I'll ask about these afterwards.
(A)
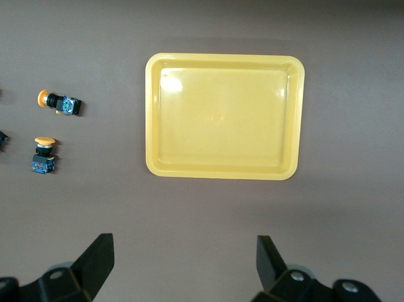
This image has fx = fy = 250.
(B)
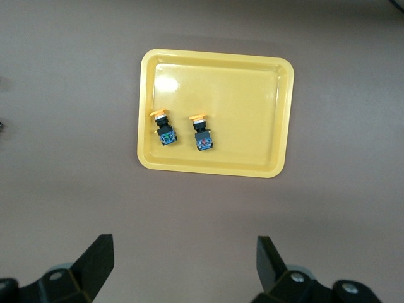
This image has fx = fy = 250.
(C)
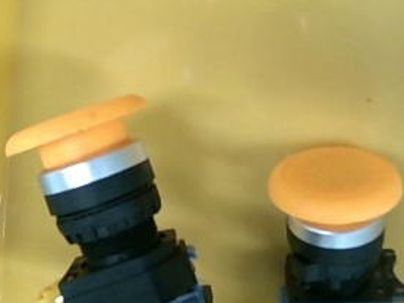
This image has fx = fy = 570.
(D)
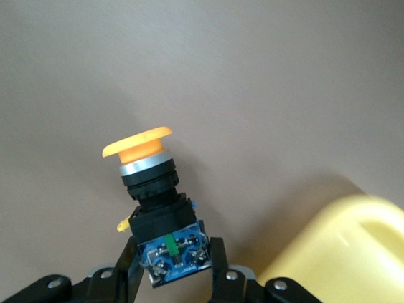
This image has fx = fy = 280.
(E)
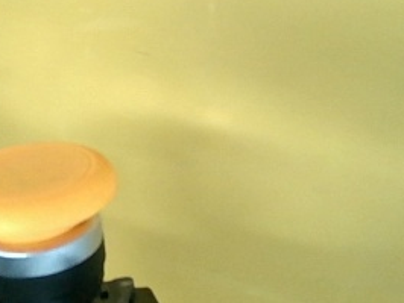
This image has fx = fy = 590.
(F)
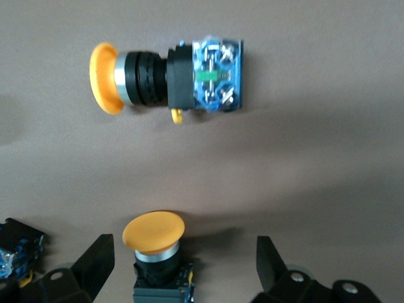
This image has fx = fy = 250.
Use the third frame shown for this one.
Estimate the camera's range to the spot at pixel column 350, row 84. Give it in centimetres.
18.0
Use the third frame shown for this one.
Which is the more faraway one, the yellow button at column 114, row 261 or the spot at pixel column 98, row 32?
spot at pixel column 98, row 32
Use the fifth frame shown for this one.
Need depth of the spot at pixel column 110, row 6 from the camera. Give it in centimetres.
19.0
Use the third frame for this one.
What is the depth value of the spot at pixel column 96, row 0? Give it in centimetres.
17.9
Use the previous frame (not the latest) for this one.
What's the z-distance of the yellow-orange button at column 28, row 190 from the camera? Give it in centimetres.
12.3
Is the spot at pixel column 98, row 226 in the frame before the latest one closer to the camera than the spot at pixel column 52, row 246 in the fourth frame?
yes
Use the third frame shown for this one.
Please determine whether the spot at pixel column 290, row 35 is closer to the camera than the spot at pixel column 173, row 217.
yes
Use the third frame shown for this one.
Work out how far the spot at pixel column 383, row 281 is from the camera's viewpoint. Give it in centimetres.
18.1
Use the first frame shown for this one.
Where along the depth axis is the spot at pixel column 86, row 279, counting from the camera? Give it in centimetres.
11.6
